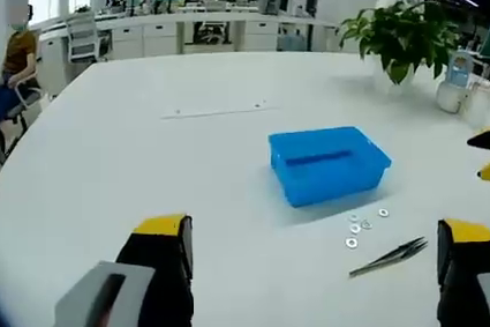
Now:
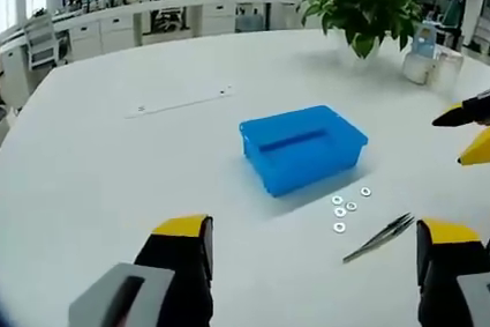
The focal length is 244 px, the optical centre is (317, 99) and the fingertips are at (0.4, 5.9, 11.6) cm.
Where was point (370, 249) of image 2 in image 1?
[378, 267]
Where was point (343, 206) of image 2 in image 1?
[358, 223]
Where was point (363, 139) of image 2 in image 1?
[387, 161]
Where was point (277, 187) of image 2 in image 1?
[298, 199]
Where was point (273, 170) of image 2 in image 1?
[296, 182]
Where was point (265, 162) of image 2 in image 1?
[289, 174]
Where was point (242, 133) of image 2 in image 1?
[271, 145]
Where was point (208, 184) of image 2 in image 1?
[231, 191]
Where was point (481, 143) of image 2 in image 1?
out of view
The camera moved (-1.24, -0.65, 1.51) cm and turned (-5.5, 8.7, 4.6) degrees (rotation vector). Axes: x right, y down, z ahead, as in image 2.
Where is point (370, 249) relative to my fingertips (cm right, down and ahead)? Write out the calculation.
Same point in image 1: (378, 267)
Lens distortion: too large to triangulate
Depth by eye: about 25.1 cm
Right of the camera: about 6.3 cm
Down from the camera: about 18.1 cm
From the fingertips = (right, down, depth) - fingertips = (6.3, 18.1, 25.1) - (0.4, 5.9, 11.6) = (5.9, 12.2, 13.5) cm
Between the fingers? no
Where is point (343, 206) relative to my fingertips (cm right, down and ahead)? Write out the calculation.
Same point in image 1: (358, 223)
Lens distortion: too large to triangulate
Depth by eye: about 31.2 cm
Right of the camera: about 3.5 cm
Down from the camera: about 14.6 cm
From the fingertips = (right, down, depth) - fingertips = (3.5, 14.6, 31.2) - (0.4, 5.9, 11.6) = (3.1, 8.7, 19.6) cm
Between the fingers? no
